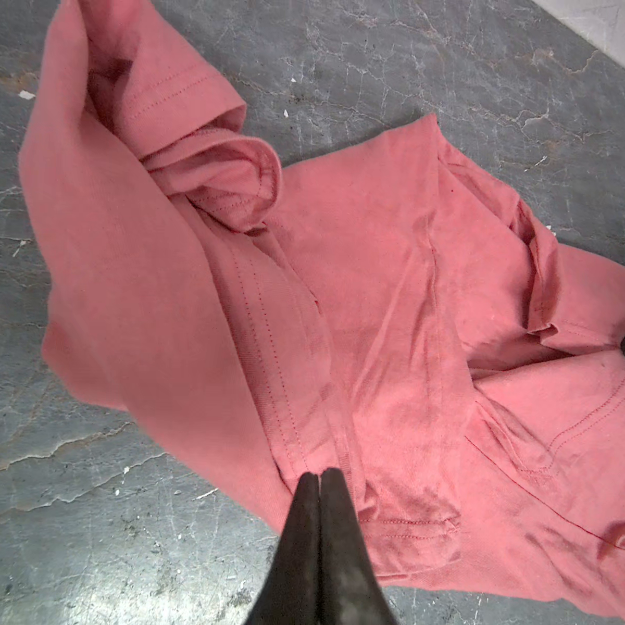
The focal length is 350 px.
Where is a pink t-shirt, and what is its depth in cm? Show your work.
Position in the image: (345, 311)
Endpoints: (276, 528), (437, 126)
Span in pixels = sqrt((437 - 276)^2 + (528 - 126)^2) = 433 px
Actual span ≈ 25.2 cm
Depth = focal length * actual span / span in pixels = 350 * 25.2 / 433 = 20.4 cm
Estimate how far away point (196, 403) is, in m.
0.136
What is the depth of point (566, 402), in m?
0.231
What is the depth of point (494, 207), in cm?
26.0
